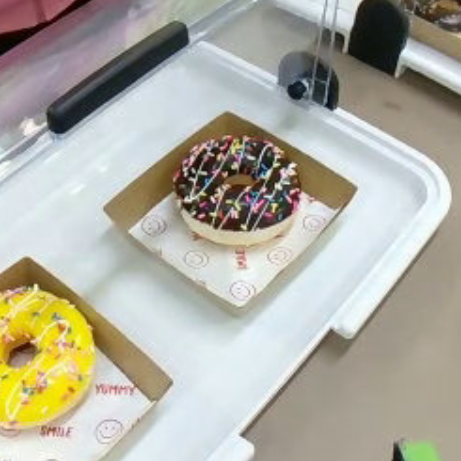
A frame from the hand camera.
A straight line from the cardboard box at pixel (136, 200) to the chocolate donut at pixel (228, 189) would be 70 millimetres long.
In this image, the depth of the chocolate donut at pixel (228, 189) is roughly 485 millimetres.
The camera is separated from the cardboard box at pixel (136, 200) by 503 millimetres.
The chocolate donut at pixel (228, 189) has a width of 92 millimetres.
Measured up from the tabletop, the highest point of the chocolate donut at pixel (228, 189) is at 49 millimetres.
